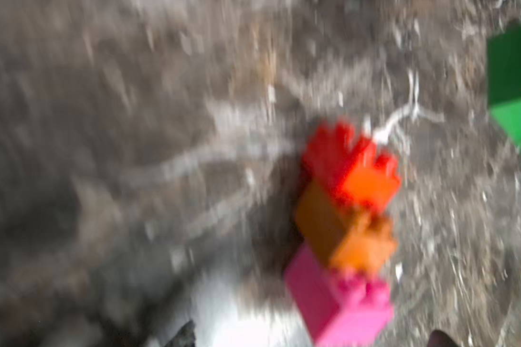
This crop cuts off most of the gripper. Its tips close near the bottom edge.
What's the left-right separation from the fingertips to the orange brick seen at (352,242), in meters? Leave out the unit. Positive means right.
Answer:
0.018
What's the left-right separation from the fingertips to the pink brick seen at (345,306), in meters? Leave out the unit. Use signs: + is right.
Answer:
0.015
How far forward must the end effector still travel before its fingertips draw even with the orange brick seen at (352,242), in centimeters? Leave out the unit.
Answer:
3.3
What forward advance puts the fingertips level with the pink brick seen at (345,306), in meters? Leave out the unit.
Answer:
0.018
